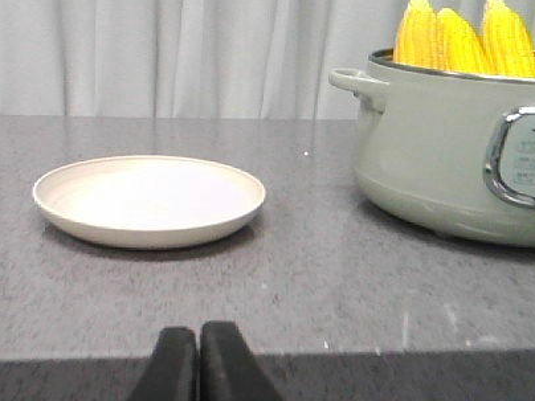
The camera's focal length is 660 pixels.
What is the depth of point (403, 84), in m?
0.516
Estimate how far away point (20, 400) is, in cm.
37.6
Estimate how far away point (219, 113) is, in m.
0.974
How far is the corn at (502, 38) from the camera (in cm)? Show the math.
Physical size ≈ 4.5 cm
Opposite edges: (483, 44), (530, 32)
Apparent size = sqrt((530 - 483)^2 + (44 - 32)^2) = 49 px
Depth = focal length * physical size / apparent size = 660 * 4.5 / 49 = 60.6 cm
